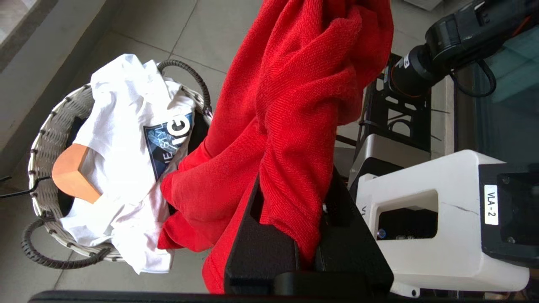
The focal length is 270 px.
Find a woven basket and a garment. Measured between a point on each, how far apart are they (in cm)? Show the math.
Woven basket: pixel (76, 105), depth ~ 56.3 cm
Garment: pixel (135, 129), depth ~ 54.6 cm
Gap across the image ~ 14.4 cm
Depth gap = 56.3 - 54.6 = 1.7 cm
Straight-line distance = sqrt(gap across the image**2 + depth gap**2) = sqrt(14.4**2 + 1.7**2) = 14.5 cm
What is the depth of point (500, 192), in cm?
26.4
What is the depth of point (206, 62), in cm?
104.0
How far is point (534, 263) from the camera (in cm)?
23.3
